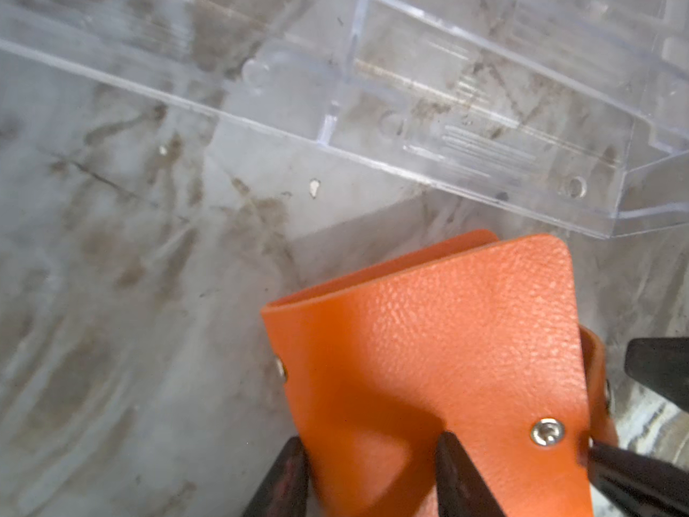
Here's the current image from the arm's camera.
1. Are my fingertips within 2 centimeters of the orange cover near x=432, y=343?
Nope
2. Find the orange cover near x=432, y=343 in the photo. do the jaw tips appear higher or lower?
Lower
